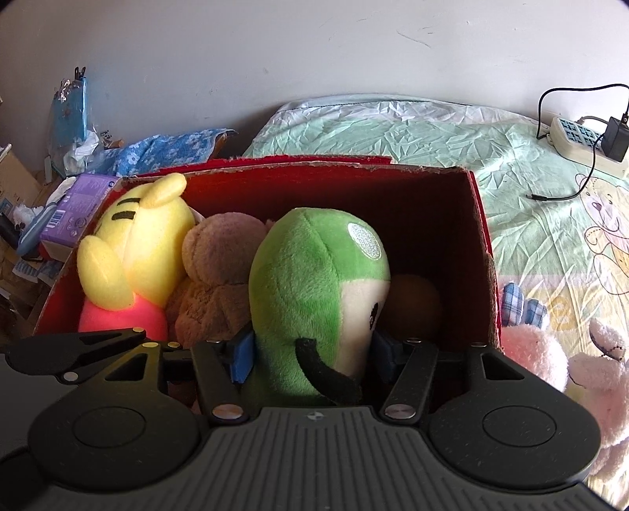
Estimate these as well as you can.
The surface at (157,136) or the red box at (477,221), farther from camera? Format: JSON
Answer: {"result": "surface at (157,136)"}
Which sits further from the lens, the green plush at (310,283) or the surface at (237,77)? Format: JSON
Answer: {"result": "surface at (237,77)"}
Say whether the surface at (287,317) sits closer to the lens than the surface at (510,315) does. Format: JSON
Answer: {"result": true}
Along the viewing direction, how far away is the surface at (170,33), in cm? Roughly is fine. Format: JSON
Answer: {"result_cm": 42}
